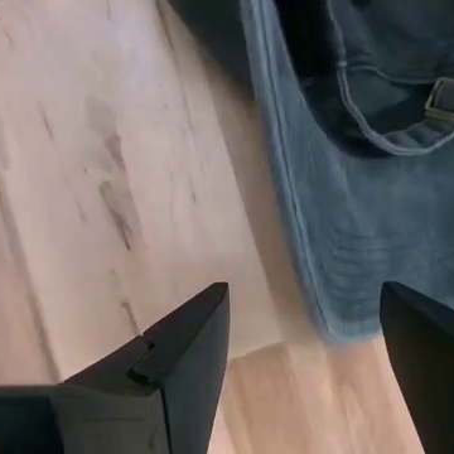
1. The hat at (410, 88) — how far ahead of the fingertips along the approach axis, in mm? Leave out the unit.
104
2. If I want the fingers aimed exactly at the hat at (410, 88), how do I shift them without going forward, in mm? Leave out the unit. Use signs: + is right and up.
[+53, +50]
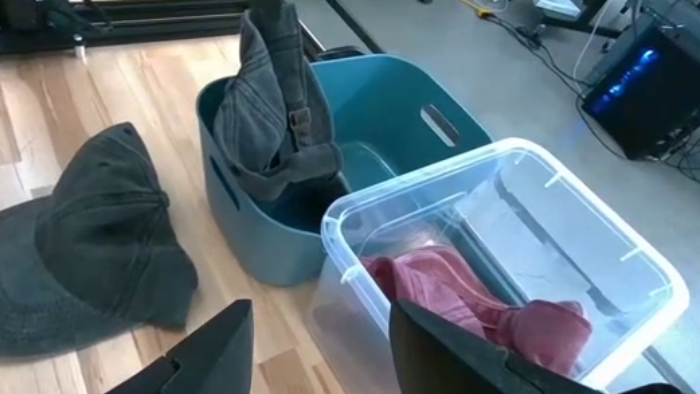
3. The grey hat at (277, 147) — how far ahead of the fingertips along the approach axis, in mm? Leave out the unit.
259
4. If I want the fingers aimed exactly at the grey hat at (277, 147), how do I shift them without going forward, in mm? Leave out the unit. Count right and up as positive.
[-20, +3]
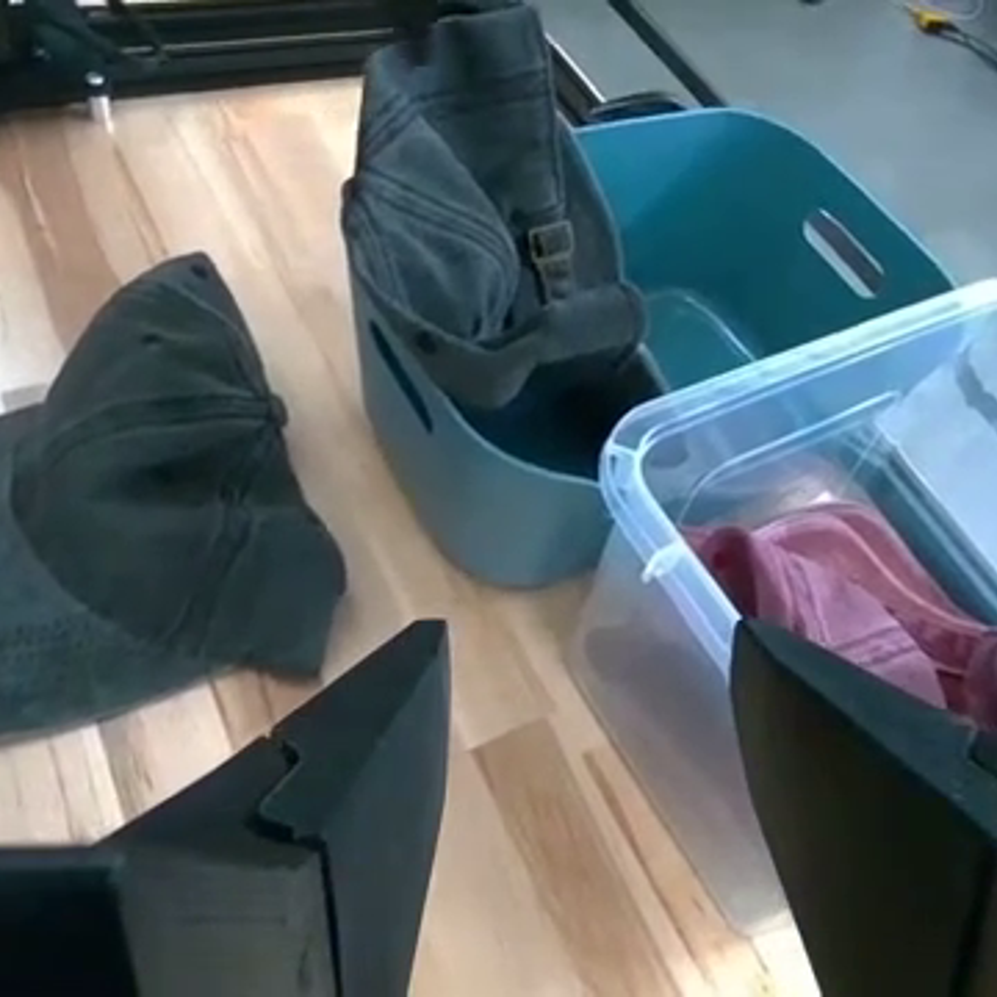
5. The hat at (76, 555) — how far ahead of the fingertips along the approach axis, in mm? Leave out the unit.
216
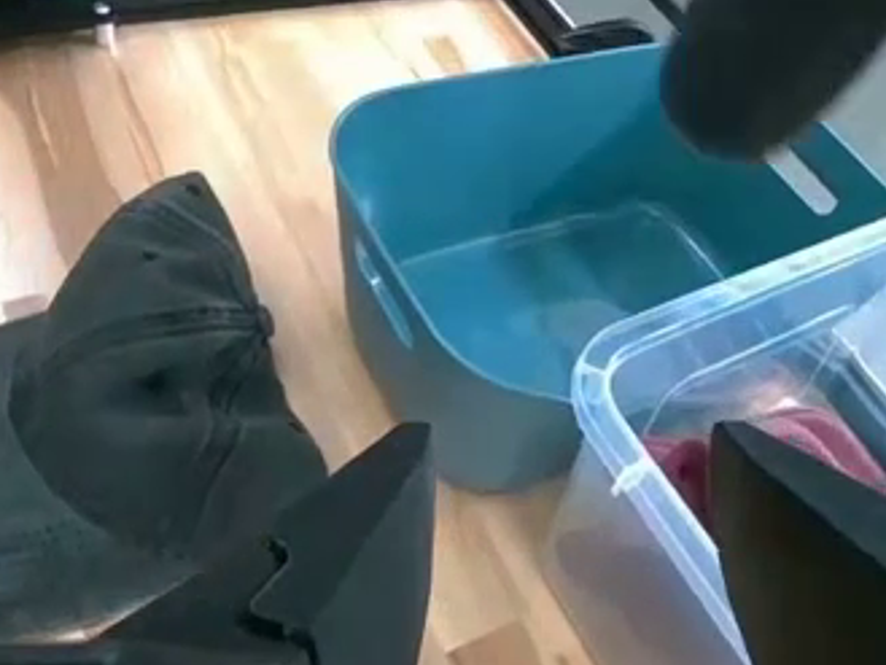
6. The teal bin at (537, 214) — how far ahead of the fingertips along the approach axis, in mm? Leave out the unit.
438
